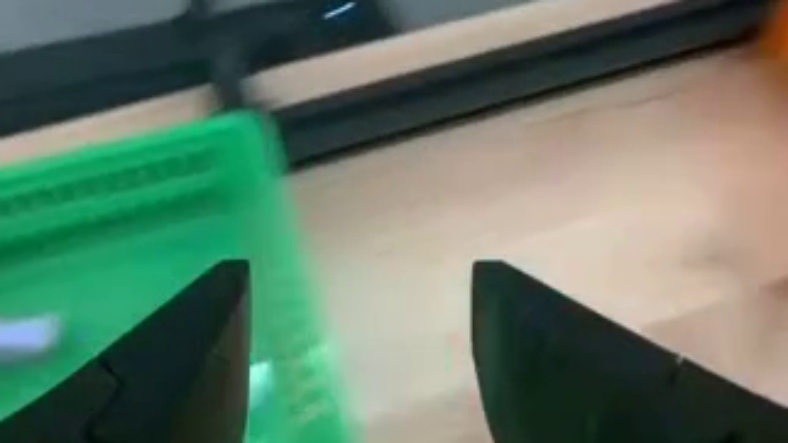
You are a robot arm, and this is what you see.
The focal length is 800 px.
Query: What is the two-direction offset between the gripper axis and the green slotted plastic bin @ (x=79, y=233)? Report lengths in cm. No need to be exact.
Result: Left by 9 cm; down by 7 cm.
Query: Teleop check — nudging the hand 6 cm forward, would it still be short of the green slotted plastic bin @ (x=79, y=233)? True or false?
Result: True.
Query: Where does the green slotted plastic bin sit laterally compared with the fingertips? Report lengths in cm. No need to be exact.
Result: Left by 9 cm.
